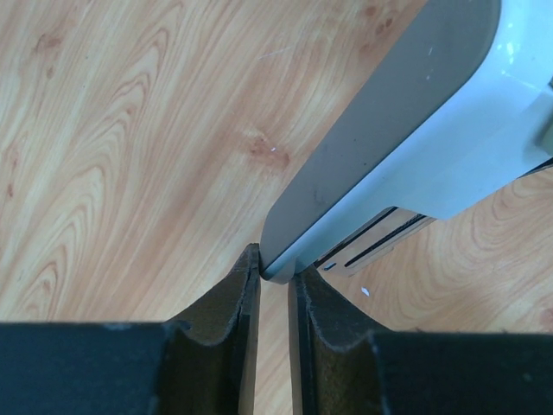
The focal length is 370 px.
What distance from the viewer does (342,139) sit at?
8.4 centimetres

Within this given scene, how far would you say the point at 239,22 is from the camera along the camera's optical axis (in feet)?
0.71

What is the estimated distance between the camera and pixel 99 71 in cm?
25.1

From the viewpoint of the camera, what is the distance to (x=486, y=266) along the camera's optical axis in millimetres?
185

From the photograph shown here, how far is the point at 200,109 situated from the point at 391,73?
17.7cm

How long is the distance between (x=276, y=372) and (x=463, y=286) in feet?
0.39

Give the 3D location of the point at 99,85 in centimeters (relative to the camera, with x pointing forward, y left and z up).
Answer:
(25.2, 11.9, 8.2)

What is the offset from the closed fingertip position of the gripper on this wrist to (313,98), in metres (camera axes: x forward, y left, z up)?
(0.057, -0.021, 0.079)

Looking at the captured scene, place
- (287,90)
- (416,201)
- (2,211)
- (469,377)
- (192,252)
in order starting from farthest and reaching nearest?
(2,211) → (192,252) → (287,90) → (416,201) → (469,377)

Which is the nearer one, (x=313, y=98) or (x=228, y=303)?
(x=228, y=303)

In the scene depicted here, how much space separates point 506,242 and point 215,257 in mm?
161

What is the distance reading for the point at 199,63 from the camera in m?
0.23

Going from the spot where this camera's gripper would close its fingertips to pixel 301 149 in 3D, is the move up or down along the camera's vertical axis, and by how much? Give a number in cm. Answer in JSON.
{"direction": "up", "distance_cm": 5.2}

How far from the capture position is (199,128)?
0.756 feet

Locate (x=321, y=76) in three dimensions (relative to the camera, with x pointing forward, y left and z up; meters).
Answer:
(0.204, -0.025, 0.071)

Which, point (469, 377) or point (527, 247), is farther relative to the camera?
point (527, 247)

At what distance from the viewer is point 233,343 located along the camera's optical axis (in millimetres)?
60

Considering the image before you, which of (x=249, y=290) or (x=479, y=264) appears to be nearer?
(x=249, y=290)

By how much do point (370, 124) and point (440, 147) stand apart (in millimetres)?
16

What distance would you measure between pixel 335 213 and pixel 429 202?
0.066 feet

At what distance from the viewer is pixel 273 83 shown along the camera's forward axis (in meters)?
0.21

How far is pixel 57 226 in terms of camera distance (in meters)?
0.27

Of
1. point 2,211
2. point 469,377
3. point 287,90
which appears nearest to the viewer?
point 469,377

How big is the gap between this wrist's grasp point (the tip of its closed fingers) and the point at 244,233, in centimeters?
7.9

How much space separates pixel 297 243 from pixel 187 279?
0.16 m

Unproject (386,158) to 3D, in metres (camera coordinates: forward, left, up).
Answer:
(0.067, -0.020, 0.009)

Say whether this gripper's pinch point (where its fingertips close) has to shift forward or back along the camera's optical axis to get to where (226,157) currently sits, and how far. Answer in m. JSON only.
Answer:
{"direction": "forward", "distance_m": 0.077}
